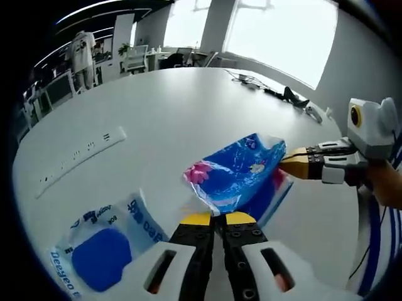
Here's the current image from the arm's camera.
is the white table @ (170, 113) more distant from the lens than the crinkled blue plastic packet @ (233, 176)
Yes
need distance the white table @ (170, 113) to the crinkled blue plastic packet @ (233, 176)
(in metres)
About 0.247m
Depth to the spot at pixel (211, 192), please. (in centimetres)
About 12.4cm
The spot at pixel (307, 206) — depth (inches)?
About 7.5in
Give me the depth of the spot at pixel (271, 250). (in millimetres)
About 52mm
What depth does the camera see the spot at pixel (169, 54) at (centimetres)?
About 219.8cm
